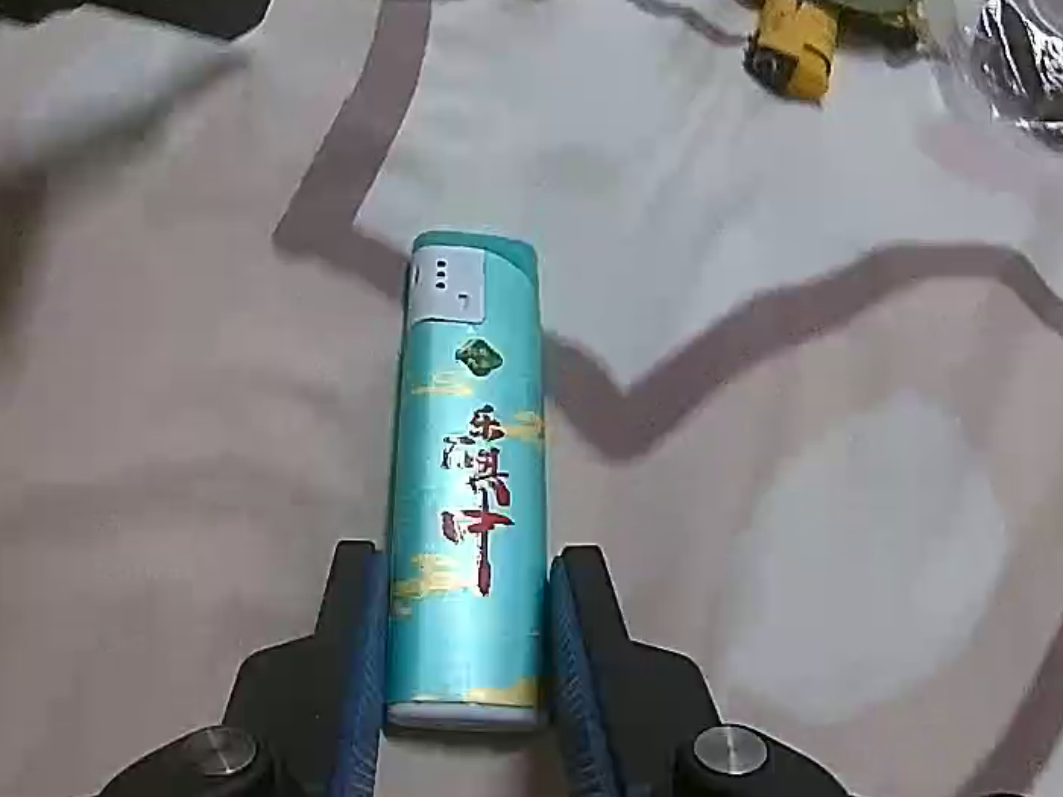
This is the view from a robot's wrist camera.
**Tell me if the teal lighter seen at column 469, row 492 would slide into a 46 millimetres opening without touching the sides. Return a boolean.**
true

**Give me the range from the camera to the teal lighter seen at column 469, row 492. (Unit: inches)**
The teal lighter seen at column 469, row 492 sits about 5.0 inches away.

